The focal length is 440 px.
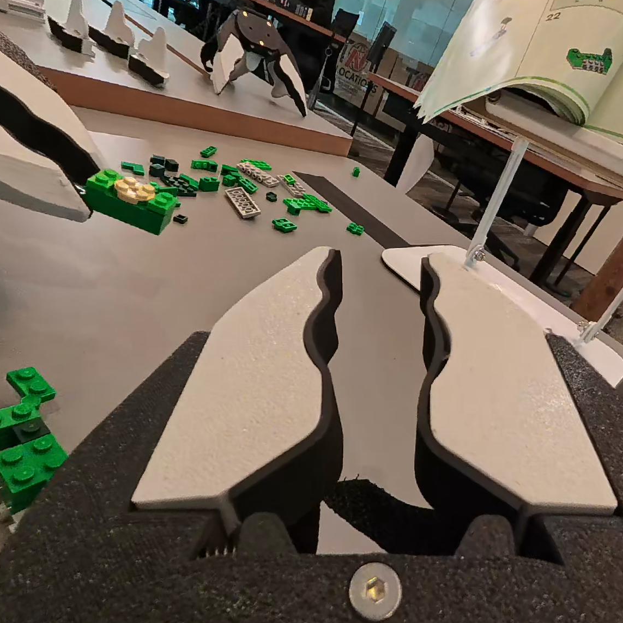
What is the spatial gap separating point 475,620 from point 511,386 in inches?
1.60

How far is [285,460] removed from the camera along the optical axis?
7.0 cm

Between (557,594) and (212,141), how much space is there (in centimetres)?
55.2

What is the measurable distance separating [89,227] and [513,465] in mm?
300

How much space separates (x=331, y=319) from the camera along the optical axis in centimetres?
10.2

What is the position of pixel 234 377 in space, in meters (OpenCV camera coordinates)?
(-0.013, 0.012, 0.086)

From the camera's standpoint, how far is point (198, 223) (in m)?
0.35

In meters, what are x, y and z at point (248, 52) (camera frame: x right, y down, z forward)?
(-0.091, -0.395, 0.669)

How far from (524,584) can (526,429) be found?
0.03 m

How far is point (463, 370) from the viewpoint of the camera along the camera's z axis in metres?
0.08

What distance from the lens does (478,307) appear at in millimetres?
97

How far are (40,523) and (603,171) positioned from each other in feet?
1.21

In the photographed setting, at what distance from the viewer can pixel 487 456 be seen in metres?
0.07

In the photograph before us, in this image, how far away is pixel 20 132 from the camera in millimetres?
211

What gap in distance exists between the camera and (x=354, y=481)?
7.75 inches

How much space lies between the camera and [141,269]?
28.0cm

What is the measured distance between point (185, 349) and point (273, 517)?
0.140 feet

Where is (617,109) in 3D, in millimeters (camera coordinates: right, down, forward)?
(225, -149, 283)
